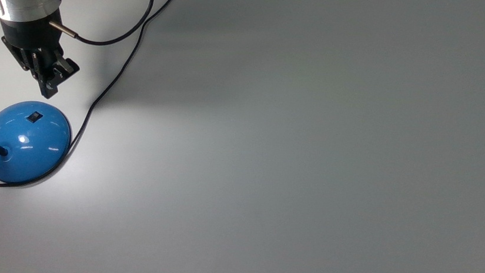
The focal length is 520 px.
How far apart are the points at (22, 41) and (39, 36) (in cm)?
2.3
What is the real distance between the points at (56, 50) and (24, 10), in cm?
9.2
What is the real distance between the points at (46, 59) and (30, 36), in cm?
5.7
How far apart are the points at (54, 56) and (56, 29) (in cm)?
4.1
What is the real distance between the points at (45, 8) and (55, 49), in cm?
7.9
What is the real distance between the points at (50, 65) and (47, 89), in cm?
7.7
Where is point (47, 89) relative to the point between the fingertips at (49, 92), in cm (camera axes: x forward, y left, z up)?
-1.9, -0.6, 0.5
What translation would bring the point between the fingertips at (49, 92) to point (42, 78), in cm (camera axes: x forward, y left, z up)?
-4.6, -0.9, 2.1
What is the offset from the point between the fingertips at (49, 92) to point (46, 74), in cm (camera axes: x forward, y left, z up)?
-5.3, -1.8, 2.7
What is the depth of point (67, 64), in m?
0.73
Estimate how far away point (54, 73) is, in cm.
77.2
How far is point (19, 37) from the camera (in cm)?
67.5
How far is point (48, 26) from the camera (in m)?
0.68
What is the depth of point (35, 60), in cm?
72.4
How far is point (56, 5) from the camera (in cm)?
66.5
